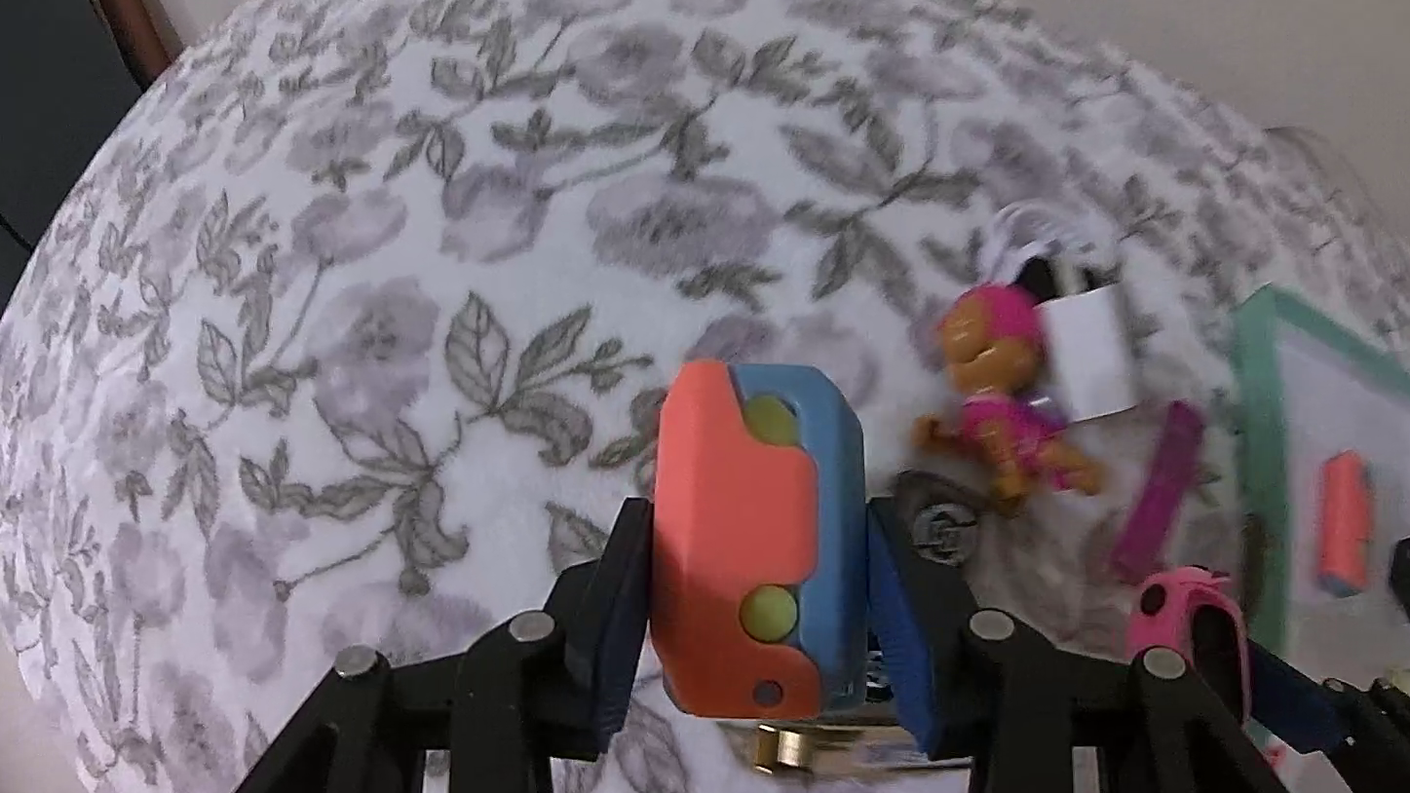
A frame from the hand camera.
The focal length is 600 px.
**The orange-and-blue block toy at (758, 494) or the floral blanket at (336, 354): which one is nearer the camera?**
the orange-and-blue block toy

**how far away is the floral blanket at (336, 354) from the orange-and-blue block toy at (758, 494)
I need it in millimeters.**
197 mm

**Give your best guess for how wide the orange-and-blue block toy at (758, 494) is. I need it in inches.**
1.6 in

